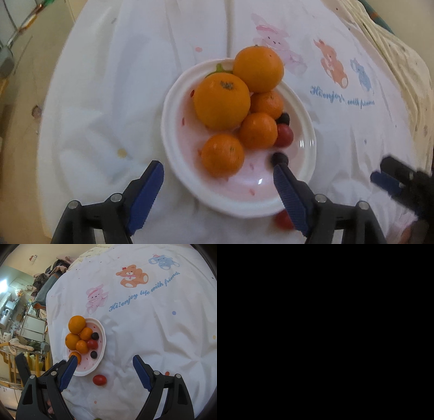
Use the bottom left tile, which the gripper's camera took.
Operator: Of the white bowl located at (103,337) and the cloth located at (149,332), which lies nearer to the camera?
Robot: The cloth
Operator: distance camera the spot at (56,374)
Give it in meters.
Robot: 0.069 meters
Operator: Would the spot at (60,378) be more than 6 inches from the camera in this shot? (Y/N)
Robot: N
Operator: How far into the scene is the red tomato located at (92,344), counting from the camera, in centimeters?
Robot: 23.5 centimeters
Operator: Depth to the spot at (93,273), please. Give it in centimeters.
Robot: 37.0 centimeters
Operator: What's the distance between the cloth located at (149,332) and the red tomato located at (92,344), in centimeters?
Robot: 15.3 centimeters
